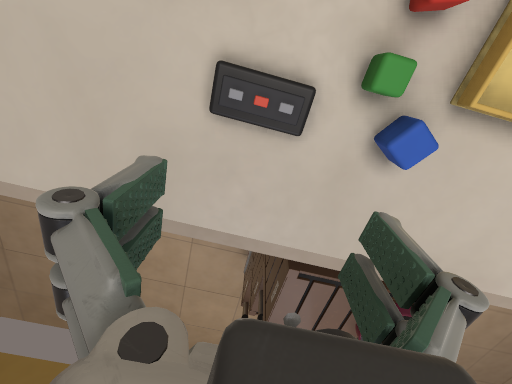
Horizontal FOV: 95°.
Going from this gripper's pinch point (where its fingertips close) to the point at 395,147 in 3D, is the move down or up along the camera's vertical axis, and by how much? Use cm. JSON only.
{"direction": "up", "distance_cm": 8.6}

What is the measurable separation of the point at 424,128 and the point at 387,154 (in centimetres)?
6.3

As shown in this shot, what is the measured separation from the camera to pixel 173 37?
355 mm

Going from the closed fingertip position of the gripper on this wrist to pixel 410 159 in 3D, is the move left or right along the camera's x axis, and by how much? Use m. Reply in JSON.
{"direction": "right", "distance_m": 0.235}

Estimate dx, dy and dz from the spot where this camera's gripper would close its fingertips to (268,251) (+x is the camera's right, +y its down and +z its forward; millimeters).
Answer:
(25, 116, 394)

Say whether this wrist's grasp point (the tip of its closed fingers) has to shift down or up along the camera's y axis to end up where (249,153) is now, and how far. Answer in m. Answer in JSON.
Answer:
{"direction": "up", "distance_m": 0.089}

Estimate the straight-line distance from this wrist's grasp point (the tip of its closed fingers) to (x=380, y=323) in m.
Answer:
0.07

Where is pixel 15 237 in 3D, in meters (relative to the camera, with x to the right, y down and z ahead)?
(-1.729, 0.327, 1.686)

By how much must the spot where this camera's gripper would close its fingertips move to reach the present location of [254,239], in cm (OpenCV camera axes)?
(-0.7, 8.6, 38.1)

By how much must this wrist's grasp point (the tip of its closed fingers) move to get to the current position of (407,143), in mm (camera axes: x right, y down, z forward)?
(224, -91, 217)

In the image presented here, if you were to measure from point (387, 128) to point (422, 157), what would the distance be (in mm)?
70

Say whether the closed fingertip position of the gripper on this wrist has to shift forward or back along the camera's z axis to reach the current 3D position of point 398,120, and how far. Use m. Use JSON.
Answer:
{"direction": "forward", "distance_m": 0.246}

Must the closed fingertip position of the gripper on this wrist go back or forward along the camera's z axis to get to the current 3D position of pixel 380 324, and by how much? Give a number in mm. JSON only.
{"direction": "back", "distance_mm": 31}

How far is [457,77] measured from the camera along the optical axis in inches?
14.34

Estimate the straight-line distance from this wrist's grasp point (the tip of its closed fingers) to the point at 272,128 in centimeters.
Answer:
28.3

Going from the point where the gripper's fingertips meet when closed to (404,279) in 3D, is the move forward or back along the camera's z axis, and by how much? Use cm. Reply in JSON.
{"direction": "back", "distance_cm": 3.8}

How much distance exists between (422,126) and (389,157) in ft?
0.22

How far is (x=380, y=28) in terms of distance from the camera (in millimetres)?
340

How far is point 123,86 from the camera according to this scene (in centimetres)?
38.7

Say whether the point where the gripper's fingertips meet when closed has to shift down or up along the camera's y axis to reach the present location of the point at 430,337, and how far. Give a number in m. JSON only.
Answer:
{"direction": "down", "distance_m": 0.020}
